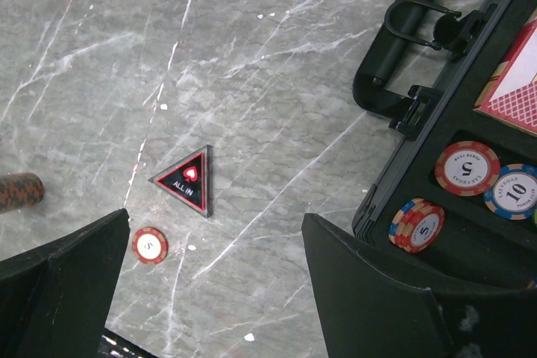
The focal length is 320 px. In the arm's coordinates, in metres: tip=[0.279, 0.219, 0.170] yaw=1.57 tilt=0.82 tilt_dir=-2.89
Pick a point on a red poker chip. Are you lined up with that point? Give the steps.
Red poker chip: pixel (149, 245)
Spot straight below the gripper: (265, 184)
Gap right in the picture ≈ -0.120 m
Gap up in the picture ≈ -0.067 m
Picture right, in the arm's axes = (cos(yaw), sin(yaw)) = (cos(1.57), sin(1.57)) = (0.001, 1.000)
Picture up, in the arm's axes = (-sin(yaw), cos(yaw)) = (-1.000, 0.001)
Move = gap right × picture right + gap up × picture up = -0.120 × (0.001, 1.000) + (-0.067) × (-1.000, 0.001) = (0.067, -0.120) m
New position = tip + move = (0.279, 0.219) + (0.067, -0.120) = (0.346, 0.099) m
Distance to move = √(0.067² + (-0.120)²) = 0.137 m
Lined up (within 0.02 m)? 0.137 ≥ 0.02, so no
